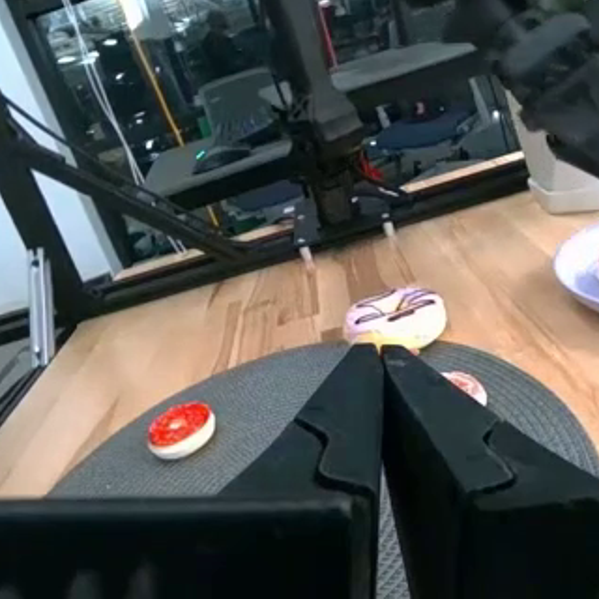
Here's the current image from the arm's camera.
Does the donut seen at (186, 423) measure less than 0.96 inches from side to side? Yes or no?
no
